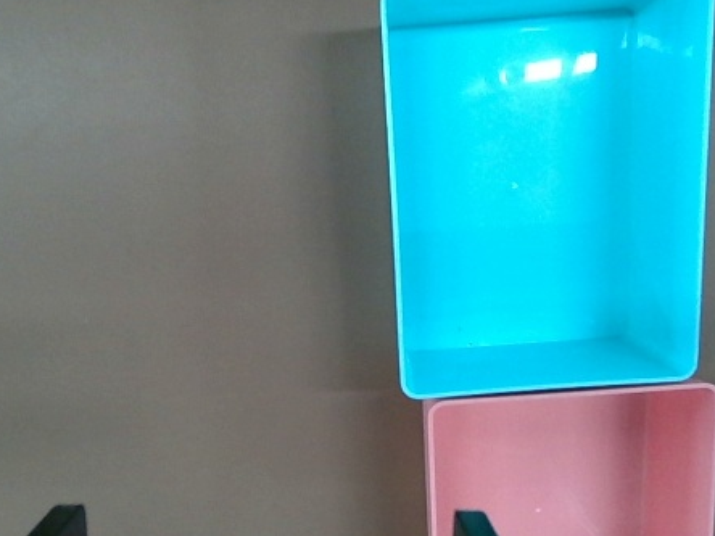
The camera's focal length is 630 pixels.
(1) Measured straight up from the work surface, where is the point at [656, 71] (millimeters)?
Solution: The point at [656, 71] is 38 mm above the work surface.
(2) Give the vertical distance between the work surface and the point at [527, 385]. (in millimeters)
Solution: Relative to the work surface, the height of the point at [527, 385] is 100 mm.
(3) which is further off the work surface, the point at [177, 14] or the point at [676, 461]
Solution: Of the point at [177, 14] and the point at [676, 461], the point at [676, 461] is higher.
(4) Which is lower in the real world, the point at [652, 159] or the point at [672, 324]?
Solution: Of the point at [652, 159] and the point at [672, 324], the point at [652, 159] is lower.
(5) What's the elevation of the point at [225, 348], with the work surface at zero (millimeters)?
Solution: Relative to the work surface, the height of the point at [225, 348] is 0 mm.
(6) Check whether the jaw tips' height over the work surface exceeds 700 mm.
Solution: No
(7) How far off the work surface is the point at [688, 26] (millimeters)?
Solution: The point at [688, 26] is 80 mm above the work surface.
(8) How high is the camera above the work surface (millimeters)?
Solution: The lens's height over the work surface is 583 mm.
